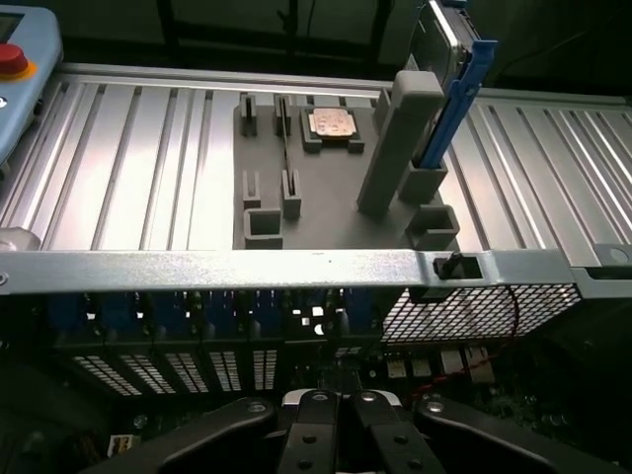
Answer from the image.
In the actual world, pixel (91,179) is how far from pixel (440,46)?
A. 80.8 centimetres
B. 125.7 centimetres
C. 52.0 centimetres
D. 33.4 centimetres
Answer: D.
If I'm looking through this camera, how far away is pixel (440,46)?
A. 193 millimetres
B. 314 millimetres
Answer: B.
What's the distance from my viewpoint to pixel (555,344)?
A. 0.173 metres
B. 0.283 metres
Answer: B.
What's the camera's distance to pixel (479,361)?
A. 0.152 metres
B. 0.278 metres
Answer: B.
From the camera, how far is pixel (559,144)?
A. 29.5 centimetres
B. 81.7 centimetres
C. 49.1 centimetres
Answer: C.
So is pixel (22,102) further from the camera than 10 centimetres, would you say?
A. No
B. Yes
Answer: B.
